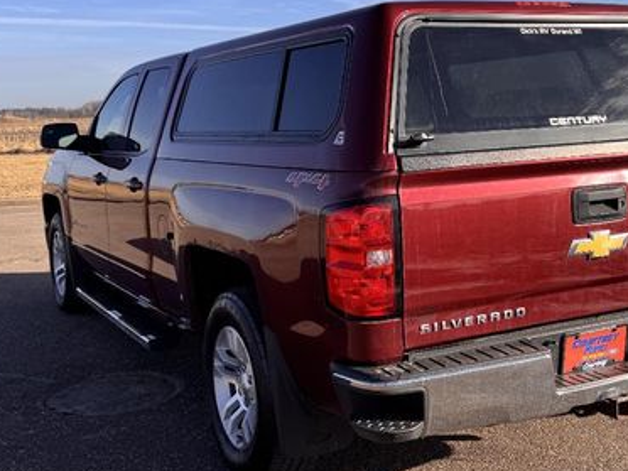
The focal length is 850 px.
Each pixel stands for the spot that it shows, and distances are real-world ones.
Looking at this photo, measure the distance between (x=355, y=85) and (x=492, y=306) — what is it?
0.99 metres

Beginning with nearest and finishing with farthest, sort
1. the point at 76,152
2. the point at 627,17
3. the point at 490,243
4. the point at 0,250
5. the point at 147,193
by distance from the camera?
the point at 490,243
the point at 627,17
the point at 147,193
the point at 76,152
the point at 0,250

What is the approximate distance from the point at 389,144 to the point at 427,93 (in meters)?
0.34

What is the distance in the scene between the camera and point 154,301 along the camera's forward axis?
17.3ft

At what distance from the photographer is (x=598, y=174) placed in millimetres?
3339

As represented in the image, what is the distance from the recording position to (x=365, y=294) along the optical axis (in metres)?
3.02

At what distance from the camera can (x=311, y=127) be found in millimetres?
3498

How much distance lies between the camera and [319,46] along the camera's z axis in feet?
11.9

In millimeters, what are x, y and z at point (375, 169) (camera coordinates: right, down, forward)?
(220, -235, 3028)

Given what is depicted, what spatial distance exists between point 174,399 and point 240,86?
6.38 ft

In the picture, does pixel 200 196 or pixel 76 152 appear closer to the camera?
pixel 200 196

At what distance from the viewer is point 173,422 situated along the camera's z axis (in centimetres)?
475

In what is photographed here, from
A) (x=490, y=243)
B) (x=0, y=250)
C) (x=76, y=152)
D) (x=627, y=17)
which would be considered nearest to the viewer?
(x=490, y=243)

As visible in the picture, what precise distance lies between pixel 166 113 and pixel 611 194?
9.07ft

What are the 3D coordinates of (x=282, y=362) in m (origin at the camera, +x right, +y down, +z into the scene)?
(-0.13, 0.52, 3.52)

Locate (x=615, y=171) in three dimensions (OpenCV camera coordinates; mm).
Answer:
(1221, -260, 3373)

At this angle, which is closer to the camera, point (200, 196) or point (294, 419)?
point (294, 419)

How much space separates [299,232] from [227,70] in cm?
161

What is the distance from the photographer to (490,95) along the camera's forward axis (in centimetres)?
340

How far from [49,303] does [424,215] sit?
223 inches

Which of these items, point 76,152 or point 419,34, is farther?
point 76,152

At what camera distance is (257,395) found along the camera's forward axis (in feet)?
12.0

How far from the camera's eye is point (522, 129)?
330cm
